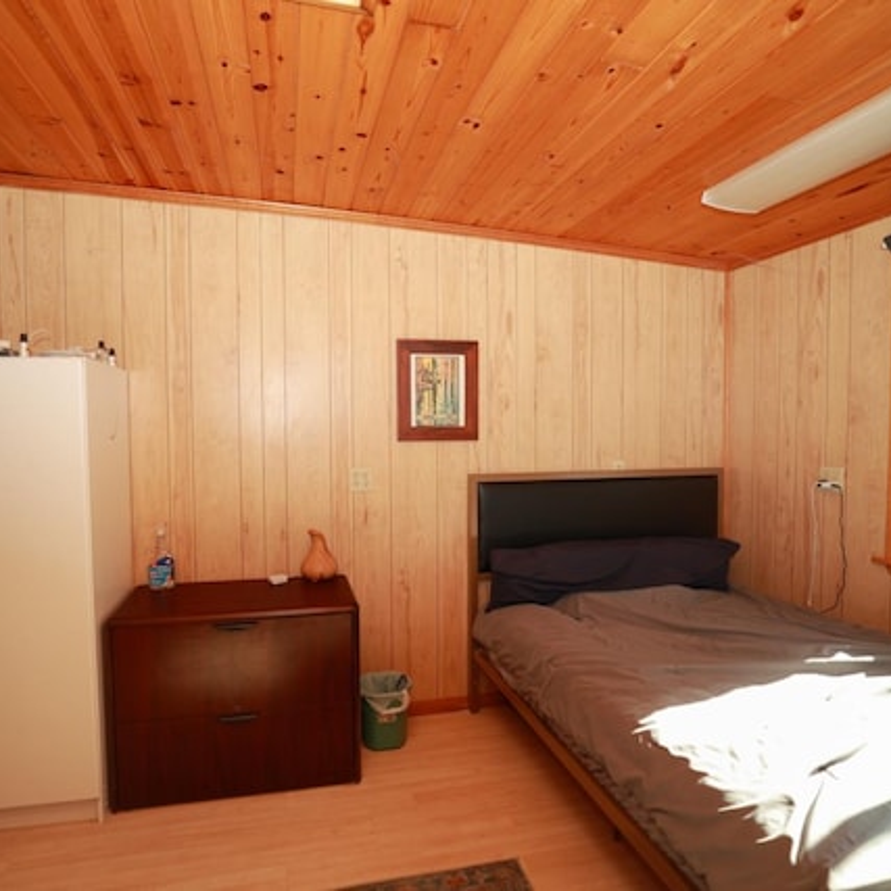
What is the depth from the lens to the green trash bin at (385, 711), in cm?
246.3
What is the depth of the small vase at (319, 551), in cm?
250.2
